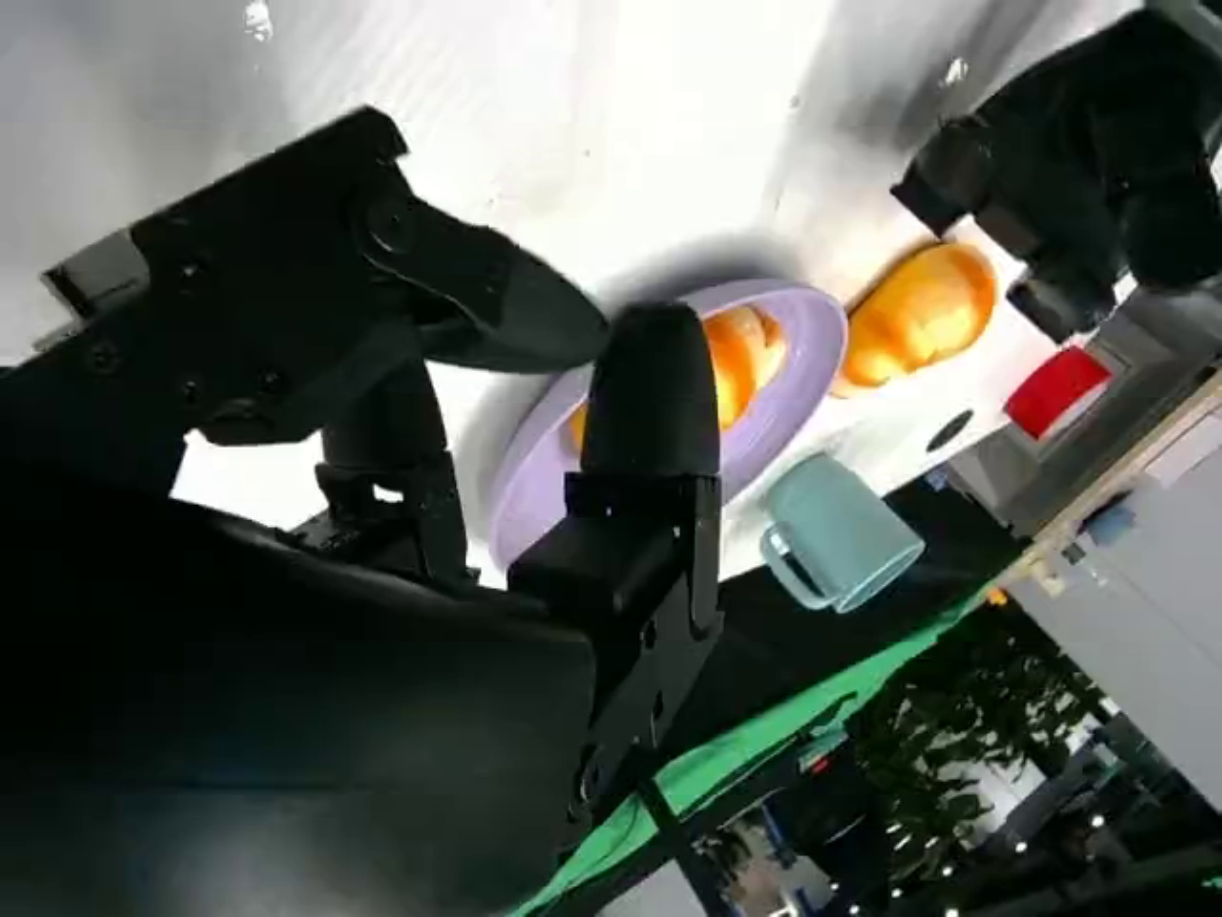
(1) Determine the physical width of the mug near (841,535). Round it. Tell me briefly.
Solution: 11cm or so.
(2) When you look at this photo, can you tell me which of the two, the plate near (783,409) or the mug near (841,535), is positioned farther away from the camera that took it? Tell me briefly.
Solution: The mug.
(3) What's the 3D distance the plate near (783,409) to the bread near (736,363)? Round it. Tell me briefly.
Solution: ~13cm
